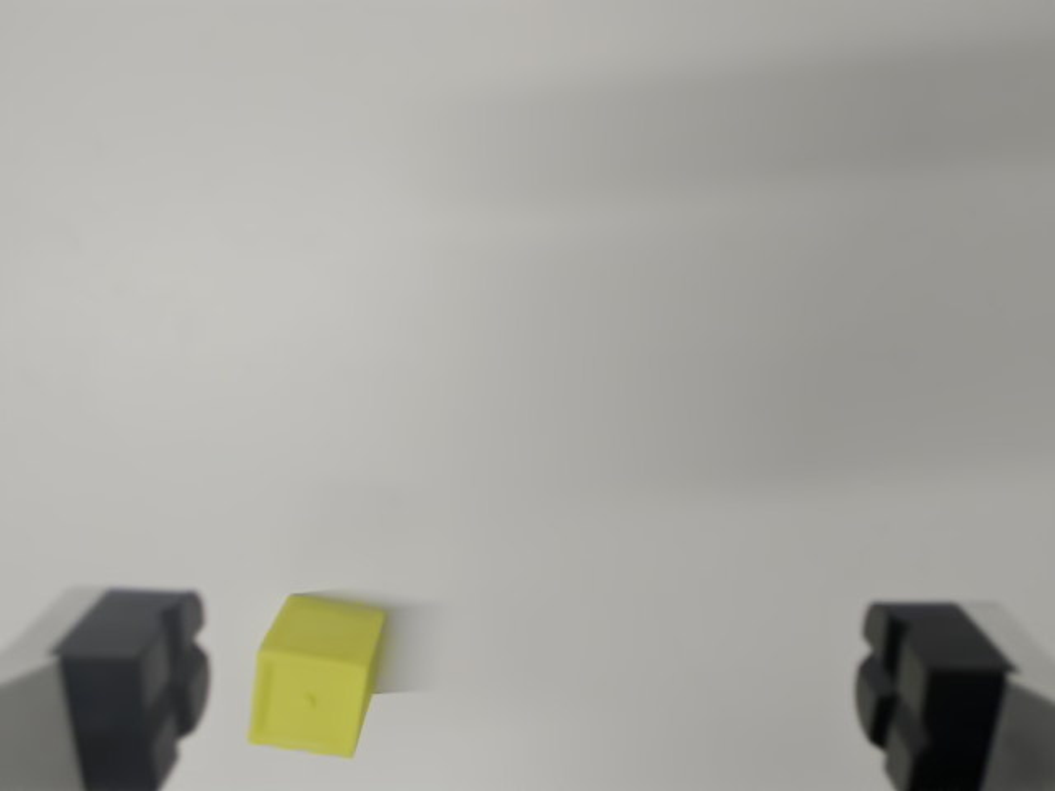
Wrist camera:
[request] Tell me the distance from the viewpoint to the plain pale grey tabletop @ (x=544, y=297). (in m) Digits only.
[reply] 0.420
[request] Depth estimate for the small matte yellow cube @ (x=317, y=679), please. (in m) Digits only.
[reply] 0.411
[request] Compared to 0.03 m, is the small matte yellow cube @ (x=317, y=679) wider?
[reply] Yes.
